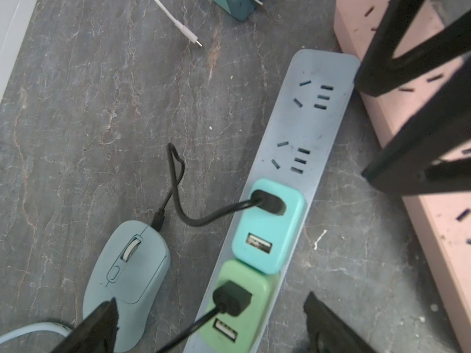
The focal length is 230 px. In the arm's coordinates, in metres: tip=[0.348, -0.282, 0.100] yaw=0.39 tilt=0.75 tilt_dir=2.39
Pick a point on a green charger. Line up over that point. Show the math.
Green charger: at (240, 329)
Where the gripper would land: (216, 305)
Gap right in the image: about 0.007 m
Gap up in the image: about -0.012 m
Image right, in the arm's axes = (cos(yaw), sin(yaw)) = (cos(0.39), sin(0.39)) = (0.925, 0.380)
Image up, in the arm's axes = (-sin(yaw), cos(yaw)) = (-0.380, 0.925)
Move = gap right * image right + gap up * image up = 0.007 * (0.925, 0.380) + (-0.012) * (-0.380, 0.925) = (0.011, -0.008) m
New position = tip + move = (0.348, -0.282) + (0.011, -0.008) = (0.359, -0.290) m
Length of the move = sqrt(0.011^2 + (-0.008)^2) = 0.014 m
Lined up to begin with (within 0.02 m)? 0.014 < 0.02, so yes
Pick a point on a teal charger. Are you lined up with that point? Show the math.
Teal charger: at (266, 228)
Where the gripper would land: (216, 305)
Gap right in the image: about 0.021 m
Gap up in the image: about 0.031 m
Image right, in the arm's axes = (cos(yaw), sin(yaw)) = (cos(0.39), sin(0.39)) = (0.925, 0.380)
Image up, in the arm's axes = (-sin(yaw), cos(yaw)) = (-0.380, 0.925)
Move = gap right * image right + gap up * image up = 0.021 * (0.925, 0.380) + 0.031 * (-0.380, 0.925) = (0.008, 0.037) m
New position = tip + move = (0.348, -0.282) + (0.008, 0.037) = (0.356, -0.245) m
Length of the move = sqrt(0.008^2 + 0.037^2) = 0.038 m
Lined up (within 0.02 m)? 0.038 >= 0.02, so no
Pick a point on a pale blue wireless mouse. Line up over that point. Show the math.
Pale blue wireless mouse: at (128, 282)
Where the gripper would land: (216, 305)
Gap right in the image: about -0.093 m
Gap up in the image: about -0.007 m, ignoring height (the point only appears above the landing spot because of the viewpoint)
Image right, in the arm's axes = (cos(yaw), sin(yaw)) = (cos(0.39), sin(0.39)) = (0.925, 0.380)
Image up, in the arm's axes = (-sin(yaw), cos(yaw)) = (-0.380, 0.925)
Move = gap right * image right + gap up * image up = -0.093 * (0.925, 0.380) + (-0.007) * (-0.380, 0.925) = (-0.083, -0.042) m
New position = tip + move = (0.348, -0.282) + (-0.083, -0.042) = (0.265, -0.324) m
Length of the move = sqrt((-0.083)^2 + (-0.042)^2) = 0.093 m
Lined up to begin with (within 0.02 m)? 0.093 >= 0.02, so no
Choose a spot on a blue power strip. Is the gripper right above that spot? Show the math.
Blue power strip: at (316, 120)
Where the gripper would land: (216, 305)
Gap right in the image: about 0.050 m
Gap up in the image: about 0.096 m
Image right, in the arm's axes = (cos(yaw), sin(yaw)) = (cos(0.39), sin(0.39)) = (0.925, 0.380)
Image up, in the arm's axes = (-sin(yaw), cos(yaw)) = (-0.380, 0.925)
Move = gap right * image right + gap up * image up = 0.050 * (0.925, 0.380) + 0.096 * (-0.380, 0.925) = (0.010, 0.108) m
New position = tip + move = (0.348, -0.282) + (0.010, 0.108) = (0.358, -0.174) m
Length of the move = sqrt(0.010^2 + 0.108^2) = 0.108 m
Lined up (within 0.02 m)? 0.108 >= 0.02, so no
